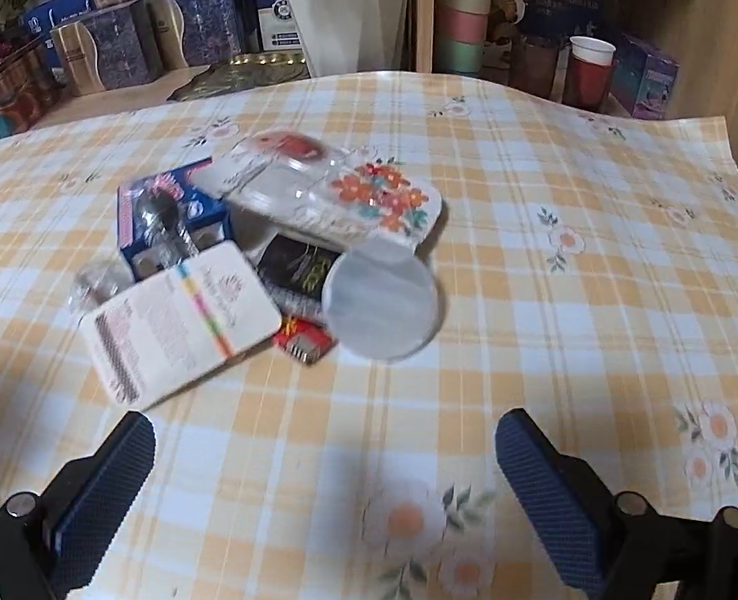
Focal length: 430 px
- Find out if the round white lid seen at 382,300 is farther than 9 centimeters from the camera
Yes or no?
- yes
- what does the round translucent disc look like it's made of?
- It looks like translucent plastic.
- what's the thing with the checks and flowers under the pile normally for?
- Covering and protecting a table
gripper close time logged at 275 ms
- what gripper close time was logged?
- 275 ms
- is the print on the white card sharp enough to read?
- No, the small print is too blurry to read.
